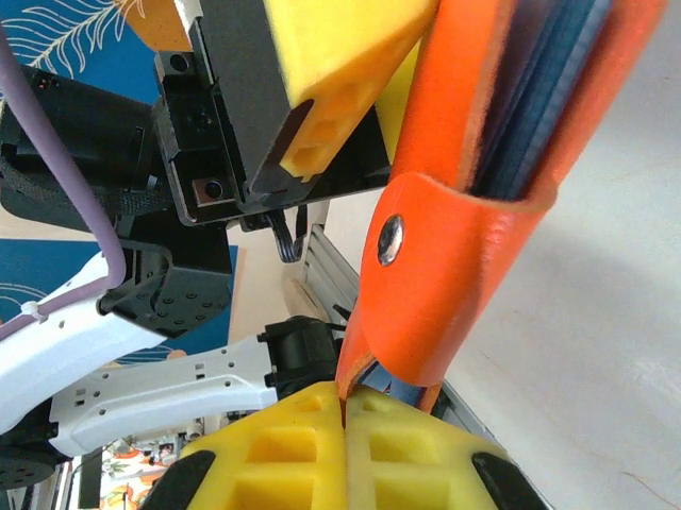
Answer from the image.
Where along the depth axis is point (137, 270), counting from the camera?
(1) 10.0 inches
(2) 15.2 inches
1

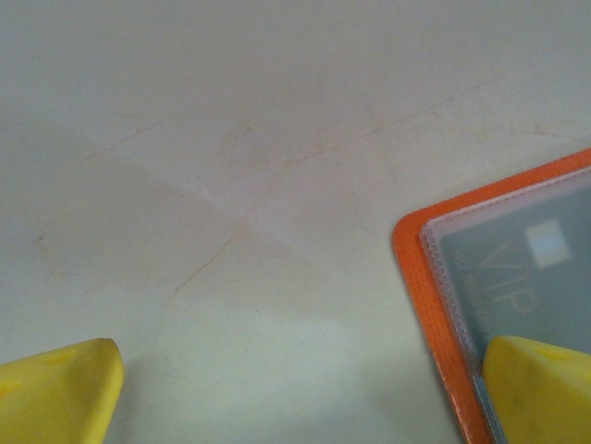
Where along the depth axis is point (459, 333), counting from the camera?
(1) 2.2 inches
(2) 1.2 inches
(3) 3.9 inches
3

